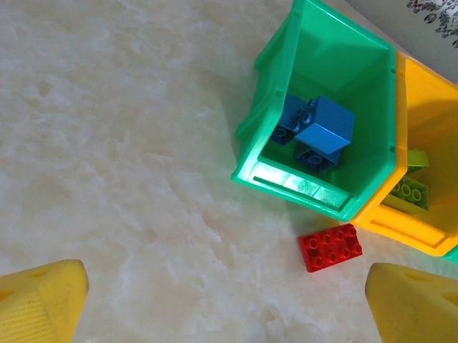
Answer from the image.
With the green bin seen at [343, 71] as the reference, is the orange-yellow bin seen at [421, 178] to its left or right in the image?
right
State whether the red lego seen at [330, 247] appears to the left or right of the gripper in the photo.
right
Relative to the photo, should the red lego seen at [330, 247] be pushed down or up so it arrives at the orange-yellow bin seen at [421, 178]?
up
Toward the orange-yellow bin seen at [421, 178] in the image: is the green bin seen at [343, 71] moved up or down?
down
